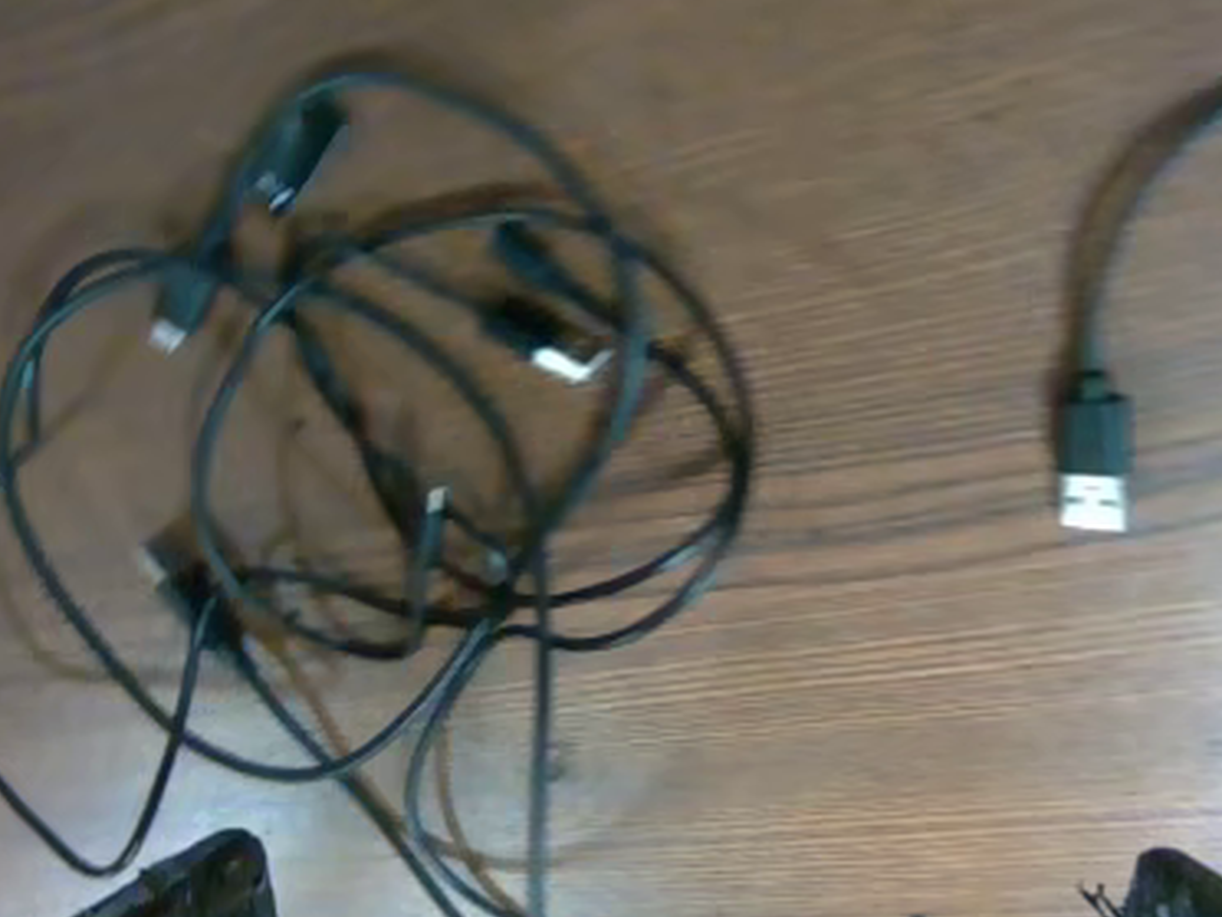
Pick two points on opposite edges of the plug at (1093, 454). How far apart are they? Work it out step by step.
True span: about 3.6 cm
Opposite edges: (1093, 373), (1093, 530)
Apparent span = 530 - 373 = 157 px
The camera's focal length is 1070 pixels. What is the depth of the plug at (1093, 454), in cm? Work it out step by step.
Distance from the camera = focal length * true span / apparent span = 1070 * 3.6 / 157 = 24.5 cm
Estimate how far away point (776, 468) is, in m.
0.26
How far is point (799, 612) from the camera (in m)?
0.27
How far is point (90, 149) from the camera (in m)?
0.28
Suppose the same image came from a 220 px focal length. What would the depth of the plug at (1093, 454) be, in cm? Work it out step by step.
Distance from the camera = focal length * true span / apparent span = 220 * 3.6 / 157 = 5.0 cm
